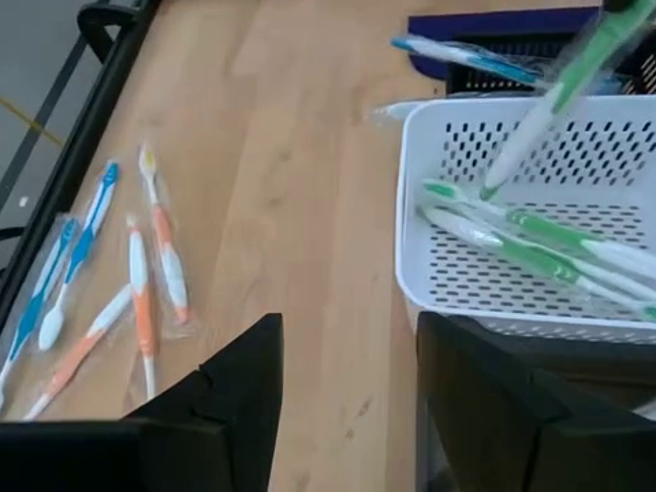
Centering the claw on the blue toothbrush at (466, 58) means moving it 0.113m right and 0.079m up.
The estimated depth of the blue toothbrush at (466, 58) from the camera is 0.340m.
